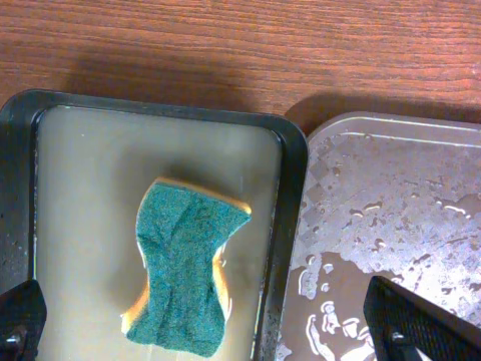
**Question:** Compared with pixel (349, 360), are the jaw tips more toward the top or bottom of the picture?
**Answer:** Top.

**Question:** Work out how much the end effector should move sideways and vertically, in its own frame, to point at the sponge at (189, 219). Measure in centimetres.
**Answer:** Left 1.1 centimetres and down 4.3 centimetres.

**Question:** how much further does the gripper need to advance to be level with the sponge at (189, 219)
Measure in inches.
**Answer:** About 4.3 inches.

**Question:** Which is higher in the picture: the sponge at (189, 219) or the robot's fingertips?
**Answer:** The sponge at (189, 219).

